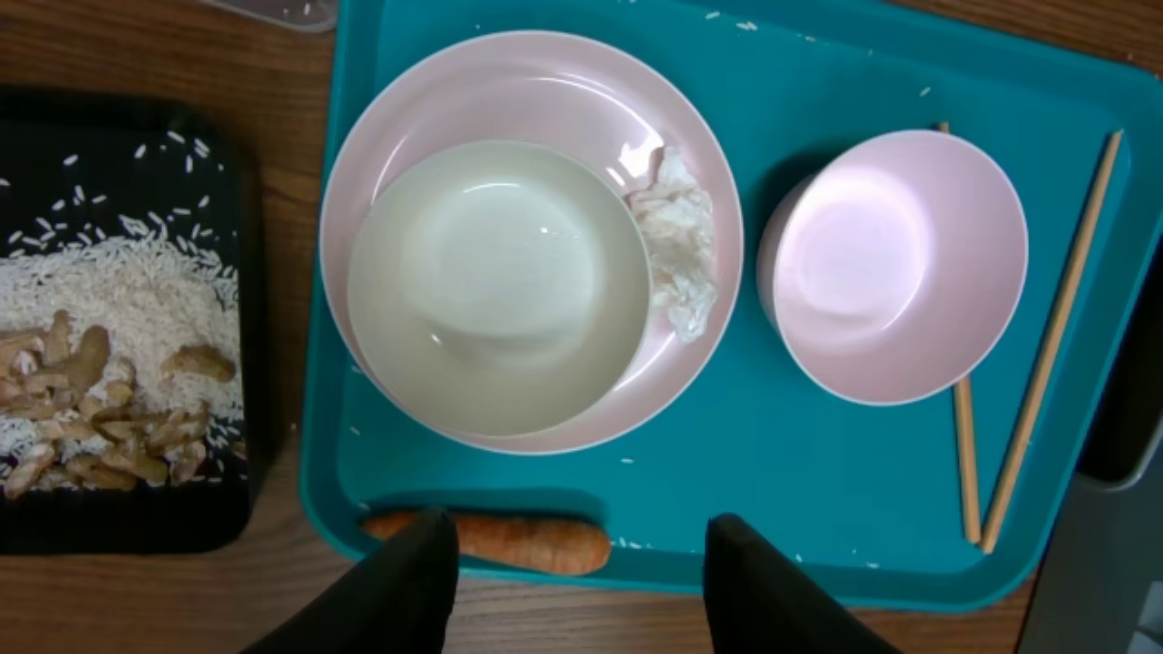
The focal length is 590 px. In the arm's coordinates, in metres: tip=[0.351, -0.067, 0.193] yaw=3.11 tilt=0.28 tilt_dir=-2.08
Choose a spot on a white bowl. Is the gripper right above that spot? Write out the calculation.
White bowl: at (498, 273)
Going straight down, the gripper lands at: (526, 316)
Error right in the image ~ -0.014 m
Error up in the image ~ 0.022 m
Image right, in the arm's axes = (cos(yaw), sin(yaw)) = (cos(3.11), sin(3.11)) = (-1.000, 0.032)
Image up, in the arm's axes = (-sin(yaw), cos(yaw)) = (-0.032, -1.000)
Move = error right * image right + error up * image up = -0.014 * (-1.000, 0.032) + 0.022 * (-0.032, -1.000) = (0.013, -0.022) m
New position = tip + move = (0.351, -0.067) + (0.013, -0.022) = (0.364, -0.089) m
Length of the move = sqrt(0.013**2 + (-0.022)**2) = 0.026 m
Lined up (within 0.02 m)? 0.026 >= 0.02, so no
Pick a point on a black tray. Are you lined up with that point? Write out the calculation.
Black tray: at (59, 124)
Going straight down, the gripper lands at: (526, 316)
Error right in the image ~ -0.195 m
Error up in the image ~ 0.083 m
Image right, in the arm's axes = (cos(yaw), sin(yaw)) = (cos(3.11), sin(3.11)) = (-1.000, 0.032)
Image up, in the arm's axes = (-sin(yaw), cos(yaw)) = (-0.032, -1.000)
Move = error right * image right + error up * image up = -0.195 * (-1.000, 0.032) + 0.083 * (-0.032, -1.000) = (0.192, -0.089) m
New position = tip + move = (0.351, -0.067) + (0.192, -0.089) = (0.543, -0.156) m
Length of the move = sqrt(0.192**2 + (-0.089)**2) = 0.212 m
Lined up (within 0.02 m)? 0.212 >= 0.02, so no
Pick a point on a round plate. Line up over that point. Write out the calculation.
Round plate: at (542, 88)
Going straight down, the gripper lands at: (526, 316)
Error right in the image ~ 0.007 m
Error up in the image ~ 0.102 m
Image right, in the arm's axes = (cos(yaw), sin(yaw)) = (cos(3.11), sin(3.11)) = (-1.000, 0.032)
Image up, in the arm's axes = (-sin(yaw), cos(yaw)) = (-0.032, -1.000)
Move = error right * image right + error up * image up = 0.007 * (-1.000, 0.032) + 0.102 * (-0.032, -1.000) = (-0.010, -0.102) m
New position = tip + move = (0.351, -0.067) + (-0.010, -0.102) = (0.341, -0.169) m
Length of the move = sqrt((-0.010)**2 + (-0.102)**2) = 0.102 m
Lined up before moving (within 0.02 m)? 0.102 >= 0.02, so no
